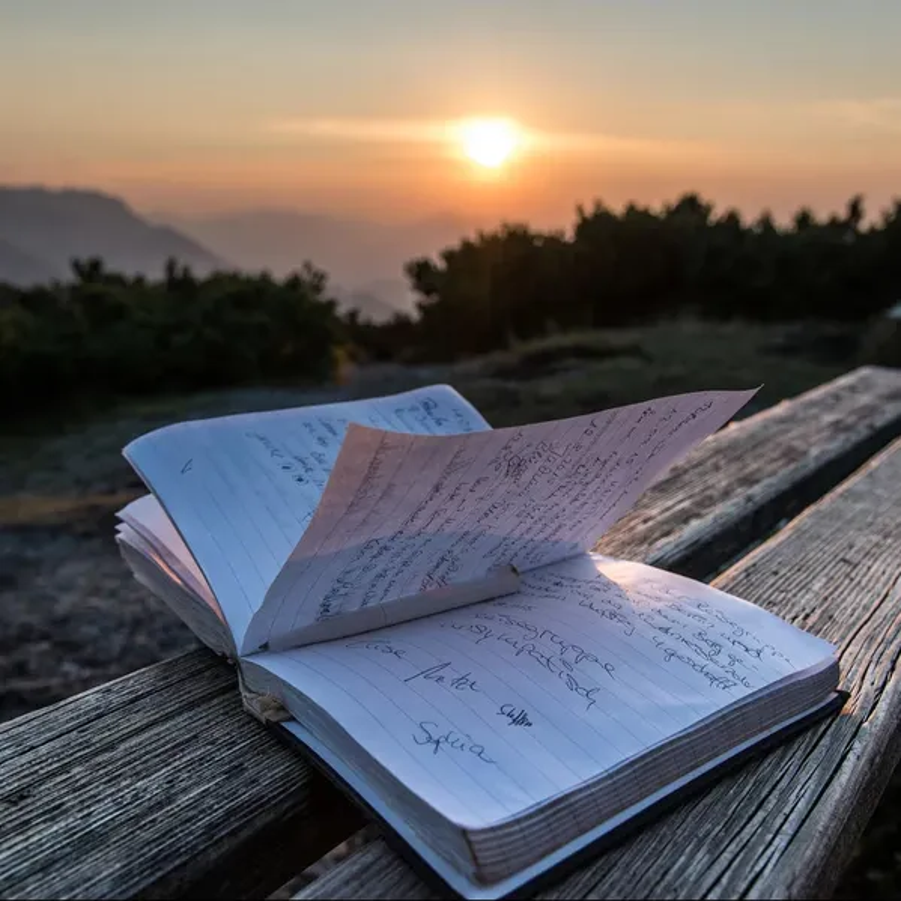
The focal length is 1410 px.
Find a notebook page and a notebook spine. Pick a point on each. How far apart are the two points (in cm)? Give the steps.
Notebook page: at (543, 682), depth ≈ 45.0 cm
Notebook spine: at (260, 703), depth ≈ 45.4 cm
Difference across the image ≈ 9.1 cm
Depth difference = 45.4 - 45.0 = 0.4 cm
Distance = √(difference across the image² + depth difference²) = √(9.1² + 0.4²) = 9.1 cm
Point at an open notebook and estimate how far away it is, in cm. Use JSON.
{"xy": [467, 615], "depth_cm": 50.3}
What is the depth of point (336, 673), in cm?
45.0
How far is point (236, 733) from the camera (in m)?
0.451
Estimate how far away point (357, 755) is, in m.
0.417
